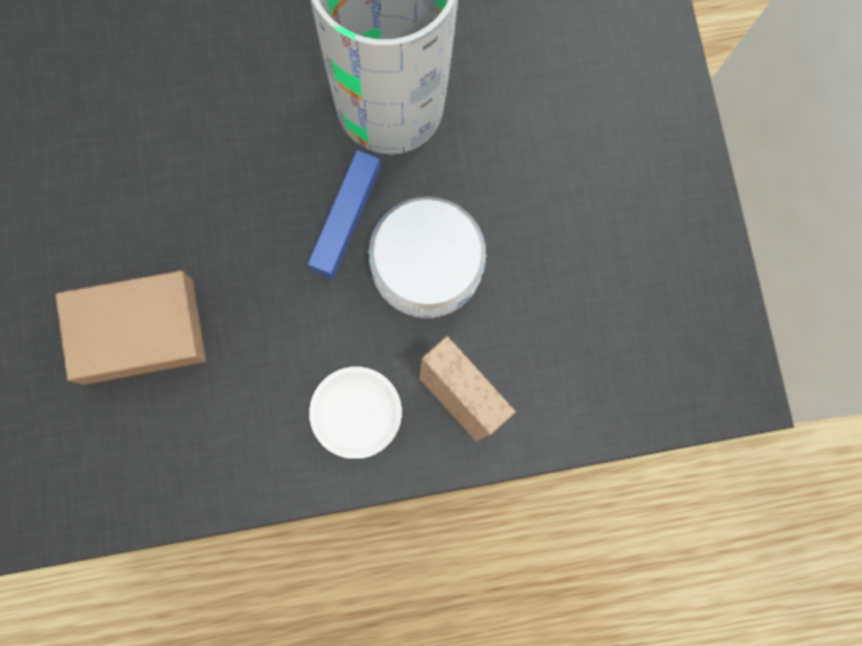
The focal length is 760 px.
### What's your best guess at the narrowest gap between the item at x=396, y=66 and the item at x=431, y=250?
1.9 in.

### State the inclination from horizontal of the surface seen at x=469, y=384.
0°.

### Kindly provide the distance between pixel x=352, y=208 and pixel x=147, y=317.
6.6 in.

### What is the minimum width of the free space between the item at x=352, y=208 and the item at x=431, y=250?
0.8 in.

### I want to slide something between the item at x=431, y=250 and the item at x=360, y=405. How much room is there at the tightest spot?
2.0 in.

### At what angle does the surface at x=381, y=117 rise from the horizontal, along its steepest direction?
89°.

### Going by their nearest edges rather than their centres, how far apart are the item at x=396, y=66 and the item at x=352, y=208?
0.4 in.

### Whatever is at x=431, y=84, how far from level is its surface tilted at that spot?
89°.

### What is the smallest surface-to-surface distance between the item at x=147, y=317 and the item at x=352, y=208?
3.5 in.

